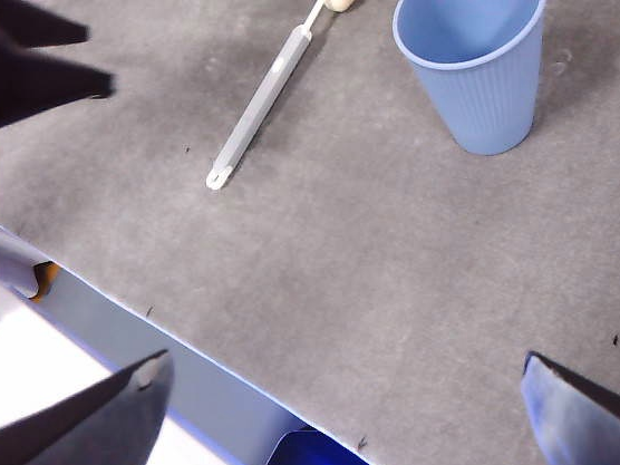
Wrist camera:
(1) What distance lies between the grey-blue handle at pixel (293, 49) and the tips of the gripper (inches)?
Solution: 15.6 in.
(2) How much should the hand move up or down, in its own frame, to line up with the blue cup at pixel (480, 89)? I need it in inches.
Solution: 2.5 in up.
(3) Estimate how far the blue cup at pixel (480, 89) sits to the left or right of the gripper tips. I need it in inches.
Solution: 2.8 in to the right.
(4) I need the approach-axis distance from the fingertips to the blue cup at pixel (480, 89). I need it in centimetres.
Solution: 18.2 cm.
